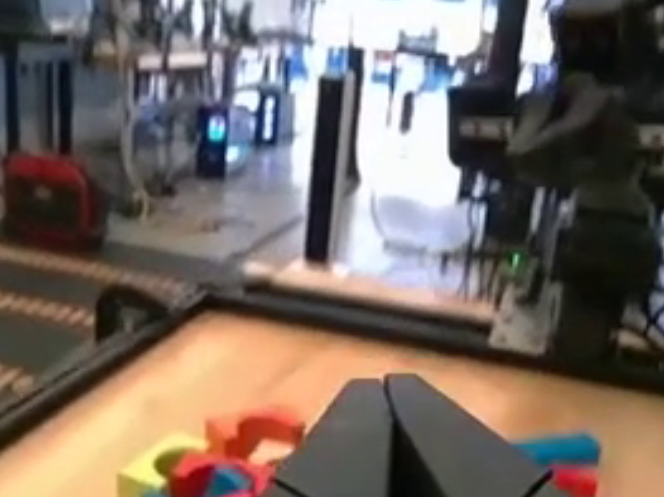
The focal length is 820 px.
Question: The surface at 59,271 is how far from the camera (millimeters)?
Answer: 3682 millimeters

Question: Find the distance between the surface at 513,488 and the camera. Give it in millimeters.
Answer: 73 millimeters

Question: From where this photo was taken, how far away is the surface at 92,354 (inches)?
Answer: 25.6 inches

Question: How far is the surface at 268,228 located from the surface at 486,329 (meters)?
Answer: 3.936 meters

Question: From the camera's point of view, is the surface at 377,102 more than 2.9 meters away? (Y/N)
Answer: Y

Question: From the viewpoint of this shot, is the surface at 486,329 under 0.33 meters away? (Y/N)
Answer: N

